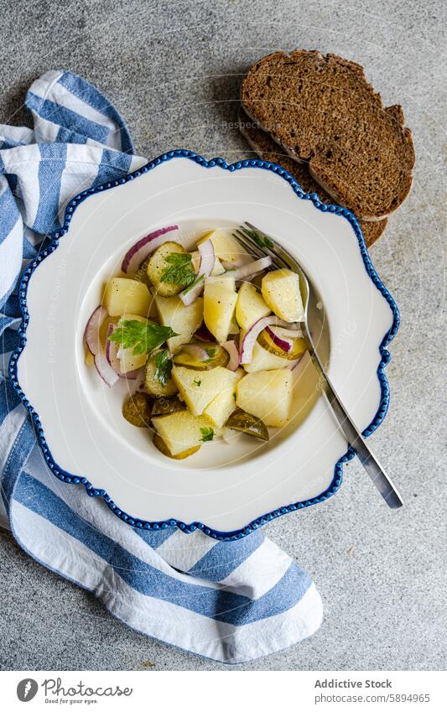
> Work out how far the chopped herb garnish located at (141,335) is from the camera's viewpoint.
Its depth is about 20.6 inches.
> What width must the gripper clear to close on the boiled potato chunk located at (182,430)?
I'd say 1.1 inches.
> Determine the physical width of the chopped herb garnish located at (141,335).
The chopped herb garnish located at (141,335): about 0.8 inches.
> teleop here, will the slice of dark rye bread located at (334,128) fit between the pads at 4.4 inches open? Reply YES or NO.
YES.
